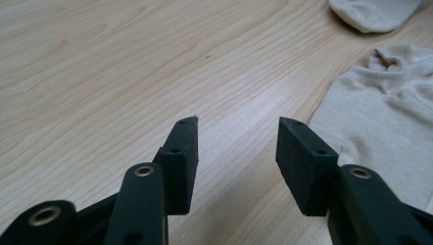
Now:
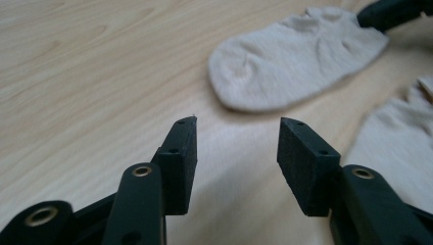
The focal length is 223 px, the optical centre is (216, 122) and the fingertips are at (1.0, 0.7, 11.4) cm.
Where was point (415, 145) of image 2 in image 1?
[372, 101]
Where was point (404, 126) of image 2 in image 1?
[364, 87]
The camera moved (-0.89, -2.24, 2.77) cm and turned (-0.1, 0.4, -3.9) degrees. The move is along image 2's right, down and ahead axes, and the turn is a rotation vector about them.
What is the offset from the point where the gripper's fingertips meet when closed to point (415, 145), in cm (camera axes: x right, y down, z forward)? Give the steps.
Match in image 1: (372, 101)
Lens distortion: small
Corrected for the turn = (372, 101) rotated by (0.1, -0.4, 3.9) degrees = (371, 111)
Parallax in x = 371 - 415 = -44 px
Pixels from centre = 371 - 216 = 155 px
Depth = (focal length × move right - pixels from centre × move ahead) / parallax = (223 × (-0.89) - 155 × 2.77) / (-44) = (-198.47 - 429.35) / (-44) = -627.82 / (-44) = 14.3 cm
Right of the camera = (x - centre x) × depth / focal length = (415 - 216) × 14.3 / 223 = 12.8 cm
Down from the camera = (y - centre y) × depth / focal length = (145 - 122) × 14.3 / 223 = 1.5 cm
Offset = (right, down, depth) - fingertips = (12.8, 1.5, 14.3) - (1.0, 0.7, 11.4) = (11.8, 0.8, 2.9) cm
Between the fingers? no
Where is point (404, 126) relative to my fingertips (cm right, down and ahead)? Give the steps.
Match in image 1: (364, 87)
Lens distortion: small
Corrected for the turn = (364, 87) rotated by (0.1, -0.4, 3.9) degrees = (364, 97)
Parallax in x = 364 - 404 = -40 px
Pixels from centre = 364 - 216 = 148 px
Depth = (focal length × move right - pixels from centre × move ahead) / parallax = (223 × (-0.89) - 148 × 2.77) / (-40) = (-198.47 - 409.96) / (-40) = -608.43 / (-40) = 15.2 cm
Right of the camera ≈ 13.0 cm
Down from the camera ≈ 0.2 cm
Offset = (right, down, depth) - fingertips = (13.0, 0.2, 15.2) - (1.0, 0.7, 11.4) = (12.0, -0.5, 3.8) cm
Between the fingers? no
